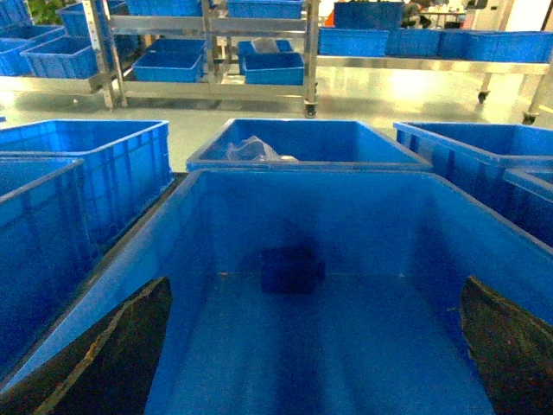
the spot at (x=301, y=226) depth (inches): 19
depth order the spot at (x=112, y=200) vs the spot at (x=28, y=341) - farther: spot at (x=112, y=200)
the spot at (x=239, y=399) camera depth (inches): 13
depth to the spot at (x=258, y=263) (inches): 20
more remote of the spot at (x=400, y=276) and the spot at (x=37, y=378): spot at (x=400, y=276)
